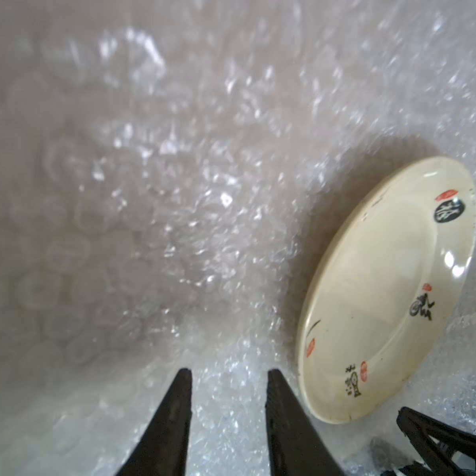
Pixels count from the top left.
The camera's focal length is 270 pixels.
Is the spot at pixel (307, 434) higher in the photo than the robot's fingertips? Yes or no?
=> No
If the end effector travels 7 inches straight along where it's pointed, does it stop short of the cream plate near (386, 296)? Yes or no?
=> No
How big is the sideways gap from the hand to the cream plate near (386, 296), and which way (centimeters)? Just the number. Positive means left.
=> -10.5
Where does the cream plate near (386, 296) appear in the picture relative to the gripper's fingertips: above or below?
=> Above
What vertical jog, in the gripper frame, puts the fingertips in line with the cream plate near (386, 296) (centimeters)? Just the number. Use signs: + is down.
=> 2.6
